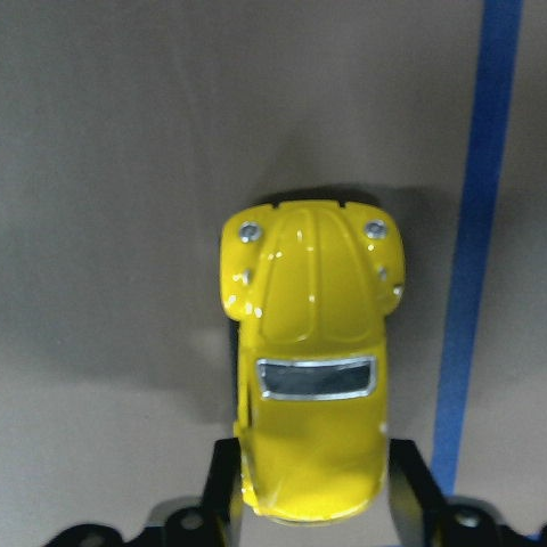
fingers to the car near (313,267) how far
65 mm
